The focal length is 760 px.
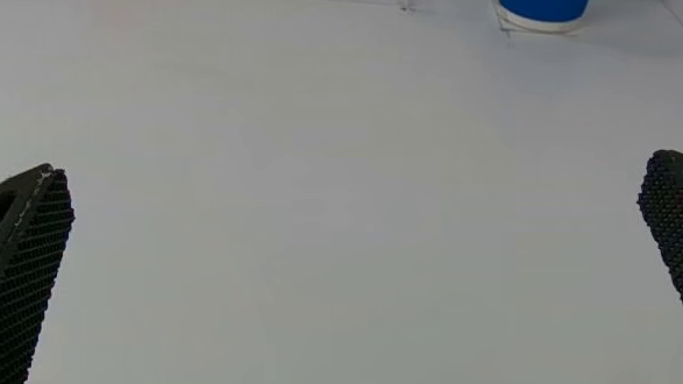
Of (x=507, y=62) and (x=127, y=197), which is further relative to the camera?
(x=507, y=62)

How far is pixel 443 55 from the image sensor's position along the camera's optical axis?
0.476 m

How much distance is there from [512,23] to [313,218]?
0.822ft

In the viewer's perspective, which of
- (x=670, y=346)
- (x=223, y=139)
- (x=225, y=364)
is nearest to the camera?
(x=225, y=364)

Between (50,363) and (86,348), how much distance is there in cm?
1.3

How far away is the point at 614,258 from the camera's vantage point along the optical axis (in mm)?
337

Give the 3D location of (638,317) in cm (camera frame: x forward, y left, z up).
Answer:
(30.9, -11.8, -5.0)

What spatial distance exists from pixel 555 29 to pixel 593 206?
0.620 feet

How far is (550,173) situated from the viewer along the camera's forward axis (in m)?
0.384

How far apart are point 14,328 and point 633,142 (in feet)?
1.244

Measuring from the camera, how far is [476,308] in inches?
11.92

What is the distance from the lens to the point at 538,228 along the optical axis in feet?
1.142

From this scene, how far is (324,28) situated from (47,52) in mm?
171

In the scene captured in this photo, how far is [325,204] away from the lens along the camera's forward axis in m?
0.347

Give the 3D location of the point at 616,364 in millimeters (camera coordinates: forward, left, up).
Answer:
(287, -102, -65)

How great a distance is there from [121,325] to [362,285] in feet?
0.314

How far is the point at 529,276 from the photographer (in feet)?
1.054

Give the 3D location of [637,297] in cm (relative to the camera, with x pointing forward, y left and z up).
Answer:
(31.8, -12.1, -4.4)

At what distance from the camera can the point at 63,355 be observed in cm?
26.3

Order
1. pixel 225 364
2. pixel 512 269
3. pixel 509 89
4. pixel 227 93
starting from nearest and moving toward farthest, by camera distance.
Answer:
pixel 225 364, pixel 512 269, pixel 227 93, pixel 509 89

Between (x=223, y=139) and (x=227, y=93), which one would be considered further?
(x=227, y=93)

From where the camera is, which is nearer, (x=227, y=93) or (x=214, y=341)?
(x=214, y=341)

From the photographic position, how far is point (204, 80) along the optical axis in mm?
426
